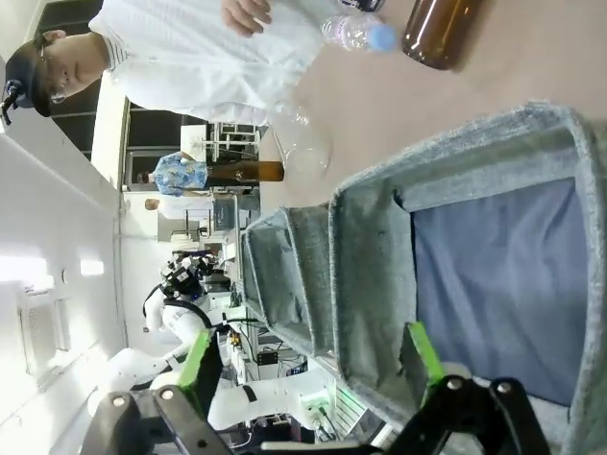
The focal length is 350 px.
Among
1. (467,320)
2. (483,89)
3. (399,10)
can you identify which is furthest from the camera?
(399,10)

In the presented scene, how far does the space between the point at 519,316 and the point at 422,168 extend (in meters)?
0.142

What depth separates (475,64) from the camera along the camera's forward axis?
262 millimetres

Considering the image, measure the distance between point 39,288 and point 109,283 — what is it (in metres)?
2.260

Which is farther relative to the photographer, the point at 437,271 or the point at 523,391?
the point at 437,271

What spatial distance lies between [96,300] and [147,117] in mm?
3020

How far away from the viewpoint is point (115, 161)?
15.824 feet

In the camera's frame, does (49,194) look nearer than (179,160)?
Yes

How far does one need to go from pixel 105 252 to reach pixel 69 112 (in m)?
2.267

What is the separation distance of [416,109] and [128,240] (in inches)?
223.10

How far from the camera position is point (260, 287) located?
716 mm

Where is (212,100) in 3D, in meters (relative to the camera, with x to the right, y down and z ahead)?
(-0.230, -0.324, 0.819)

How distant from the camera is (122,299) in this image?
16.558ft

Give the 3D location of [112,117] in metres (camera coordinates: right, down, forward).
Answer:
(-3.014, -1.756, 4.718)

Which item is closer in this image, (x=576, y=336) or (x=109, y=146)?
(x=576, y=336)

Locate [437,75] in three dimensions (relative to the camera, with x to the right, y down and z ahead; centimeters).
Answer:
(13.8, -15.8, 31.6)

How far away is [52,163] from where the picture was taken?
9.475 ft

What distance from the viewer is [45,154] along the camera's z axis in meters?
2.723

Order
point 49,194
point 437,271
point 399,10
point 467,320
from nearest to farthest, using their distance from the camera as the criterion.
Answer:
1. point 467,320
2. point 437,271
3. point 399,10
4. point 49,194

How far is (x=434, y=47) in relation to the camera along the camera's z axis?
0.866 feet

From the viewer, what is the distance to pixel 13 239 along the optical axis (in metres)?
2.128

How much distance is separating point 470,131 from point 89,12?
4389 mm

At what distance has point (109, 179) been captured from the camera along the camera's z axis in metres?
4.932
